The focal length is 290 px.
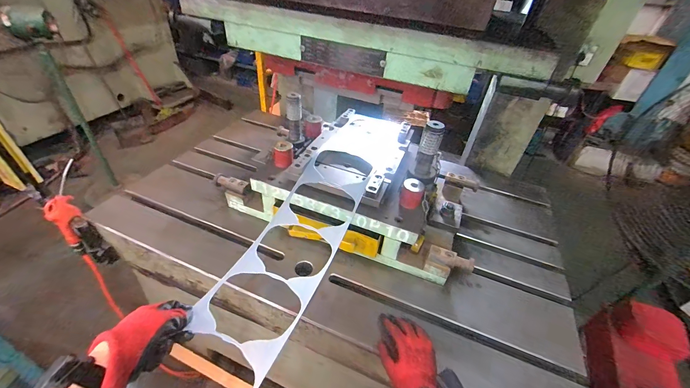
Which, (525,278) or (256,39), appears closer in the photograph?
(256,39)

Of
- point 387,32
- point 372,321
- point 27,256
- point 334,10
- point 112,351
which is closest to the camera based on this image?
point 112,351

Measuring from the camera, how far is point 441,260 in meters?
0.690

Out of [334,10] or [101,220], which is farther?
[101,220]

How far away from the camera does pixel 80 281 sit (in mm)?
1872

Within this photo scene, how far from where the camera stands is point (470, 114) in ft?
5.273

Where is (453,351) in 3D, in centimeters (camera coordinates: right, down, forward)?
(23.7, 34.4, 64.1)

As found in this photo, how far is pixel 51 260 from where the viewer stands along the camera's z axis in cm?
173.8

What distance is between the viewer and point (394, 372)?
547 millimetres

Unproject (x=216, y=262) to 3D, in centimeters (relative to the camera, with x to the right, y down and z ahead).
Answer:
(-34.3, 18.2, 78.8)

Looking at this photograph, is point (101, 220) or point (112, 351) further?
point (101, 220)

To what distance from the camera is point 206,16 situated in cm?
52.0

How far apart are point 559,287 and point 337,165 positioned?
647mm

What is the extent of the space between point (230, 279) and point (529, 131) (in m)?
0.997

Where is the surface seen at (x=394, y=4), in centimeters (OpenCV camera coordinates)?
(8.2, -31.3, 48.6)

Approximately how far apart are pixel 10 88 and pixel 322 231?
260.0cm

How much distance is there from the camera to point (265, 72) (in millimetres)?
1433

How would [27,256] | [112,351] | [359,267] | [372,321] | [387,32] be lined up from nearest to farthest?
1. [112,351]
2. [387,32]
3. [372,321]
4. [359,267]
5. [27,256]

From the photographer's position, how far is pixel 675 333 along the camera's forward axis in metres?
0.918

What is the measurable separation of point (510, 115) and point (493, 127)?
6.5 centimetres

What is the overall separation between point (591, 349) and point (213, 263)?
1428mm

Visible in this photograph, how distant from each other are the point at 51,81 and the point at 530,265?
114.48 inches

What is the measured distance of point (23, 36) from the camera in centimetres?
142.2
